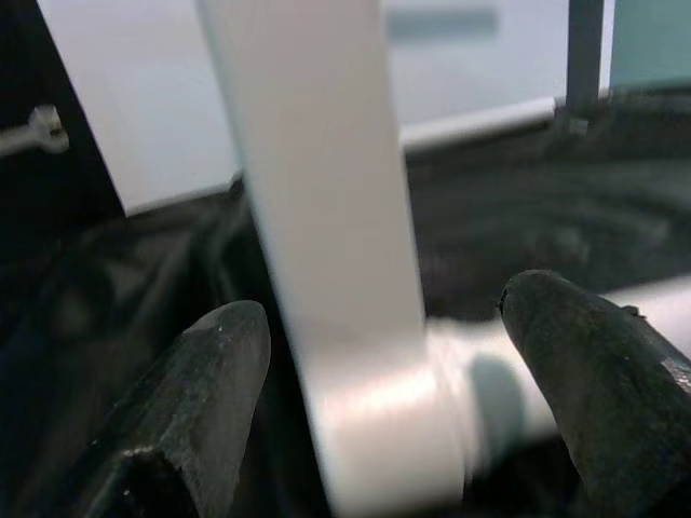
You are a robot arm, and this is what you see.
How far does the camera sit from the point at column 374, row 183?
~94 millimetres

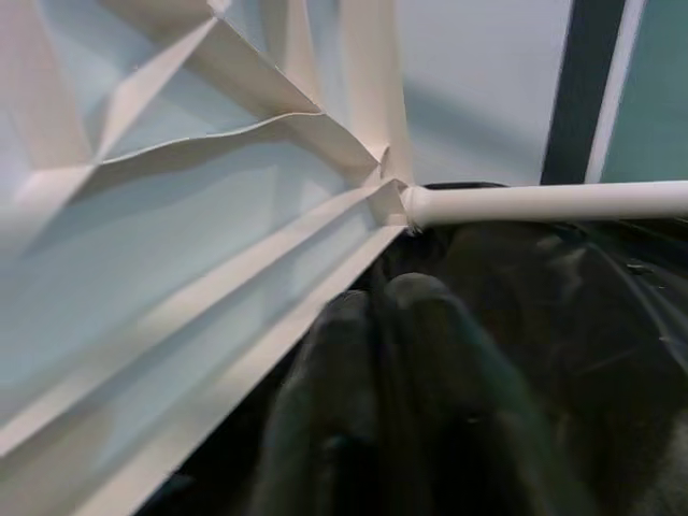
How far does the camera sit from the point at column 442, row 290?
~83 millimetres

